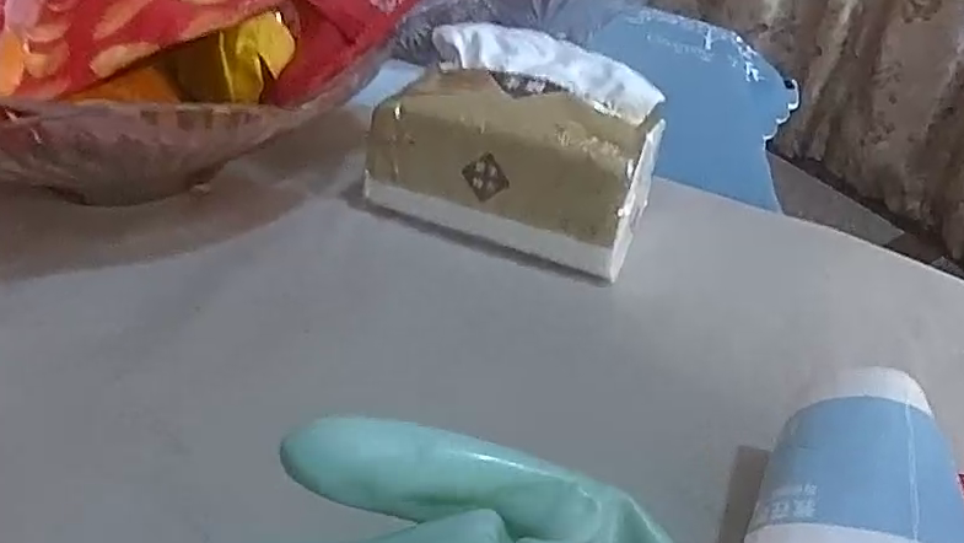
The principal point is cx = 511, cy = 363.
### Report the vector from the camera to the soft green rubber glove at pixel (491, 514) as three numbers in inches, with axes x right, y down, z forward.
(-0.2, 0.9, 4.7)

